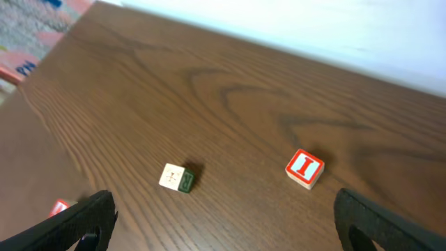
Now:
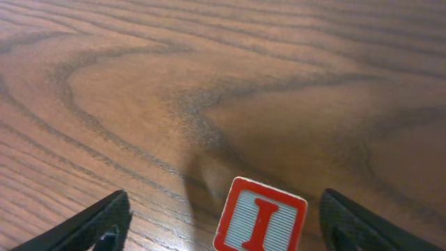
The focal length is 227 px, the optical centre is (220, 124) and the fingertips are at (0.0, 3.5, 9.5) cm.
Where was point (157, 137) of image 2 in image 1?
[265, 131]
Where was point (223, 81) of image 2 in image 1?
[302, 114]
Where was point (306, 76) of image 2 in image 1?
[342, 121]
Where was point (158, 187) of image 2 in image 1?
[261, 151]
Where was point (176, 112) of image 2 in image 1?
[276, 123]
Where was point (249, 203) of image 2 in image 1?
[302, 158]
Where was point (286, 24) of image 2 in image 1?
[340, 94]
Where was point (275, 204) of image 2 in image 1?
[312, 160]
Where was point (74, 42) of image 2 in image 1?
[231, 77]
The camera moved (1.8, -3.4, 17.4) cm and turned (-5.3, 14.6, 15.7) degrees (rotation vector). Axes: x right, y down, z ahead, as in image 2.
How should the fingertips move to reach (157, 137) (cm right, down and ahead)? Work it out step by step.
Match in image 1: (265, 131)
Lens distortion: small
Corrected for the turn = (265, 131) rotated by (5.3, -14.6, -15.7) degrees = (205, 106)
Shift in x = 205 - 157 = 48 px
Pixels from centre = 205 - 220 = -15 px
Depth = (focal length * move right - pixels from centre * move ahead) / shift = (227 * 1.8 - (-15) * 17.4) / 48 = (408.6 - (-261)) / 48 = 669.6 / 48 = 14.0 cm
Right of the camera = (x - centre x) * depth / focal length = (157 - 220) * 14.0 / 227 = -3.9 cm
Down from the camera = (y - centre y) * depth / focal length = (137 - 124) * 14.0 / 227 = 0.8 cm
Offset = (right, down, depth) - fingertips = (-3.9, 0.8, 14.0) - (0.0, 3.5, 9.5) = (-3.9, -2.7, 4.5) cm
Between the fingers? no
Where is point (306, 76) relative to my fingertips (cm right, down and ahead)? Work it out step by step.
Match in image 1: (342, 121)
Lens distortion: small
Corrected for the turn = (342, 121) rotated by (5.3, -14.6, -15.7) degrees = (269, 78)
Shift in x = 269 - 306 = -37 px
Pixels from centre = 269 - 220 = 49 px
Depth = (focal length * move right - pixels from centre * move ahead) / shift = (227 * 1.8 - 49 * 17.4) / (-37) = (408.6 - 852.6) / (-37) = -444 / (-37) = 12.0 cm
Right of the camera = (x - centre x) * depth / focal length = (306 - 220) * 12.0 / 227 = 4.5 cm
Down from the camera = (y - centre y) * depth / focal length = (76 - 124) * 12.0 / 227 = -2.5 cm
Offset = (right, down, depth) - fingertips = (4.5, -2.5, 12.0) - (0.0, 3.5, 9.5) = (4.5, -6.0, 2.5) cm
Between the fingers? no
